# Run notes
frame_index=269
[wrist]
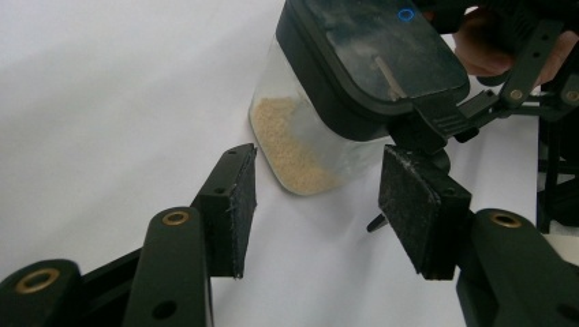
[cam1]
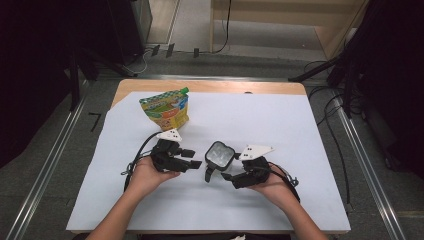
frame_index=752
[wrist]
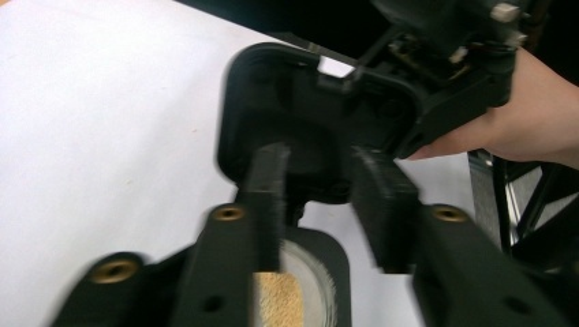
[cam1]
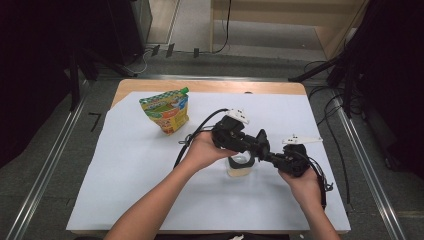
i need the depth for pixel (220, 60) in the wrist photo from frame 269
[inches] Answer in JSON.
{"answer_in": 8.2}
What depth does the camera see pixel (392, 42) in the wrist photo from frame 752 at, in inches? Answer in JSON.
{"answer_in": 6.6}
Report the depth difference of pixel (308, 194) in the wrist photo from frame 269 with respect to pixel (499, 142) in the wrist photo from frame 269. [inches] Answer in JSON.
{"answer_in": -3.6}
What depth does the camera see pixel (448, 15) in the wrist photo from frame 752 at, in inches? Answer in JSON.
{"answer_in": 4.6}
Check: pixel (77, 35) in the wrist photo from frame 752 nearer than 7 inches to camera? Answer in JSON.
{"answer": false}
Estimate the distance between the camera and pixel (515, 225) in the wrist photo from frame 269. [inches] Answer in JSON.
{"answer_in": 2.6}
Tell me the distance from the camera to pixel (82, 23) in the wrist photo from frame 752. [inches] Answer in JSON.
{"answer_in": 11.6}
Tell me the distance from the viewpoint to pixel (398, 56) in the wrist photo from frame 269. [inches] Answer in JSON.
{"answer_in": 4.8}
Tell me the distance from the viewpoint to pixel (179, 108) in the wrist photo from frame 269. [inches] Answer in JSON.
{"answer_in": 7.1}
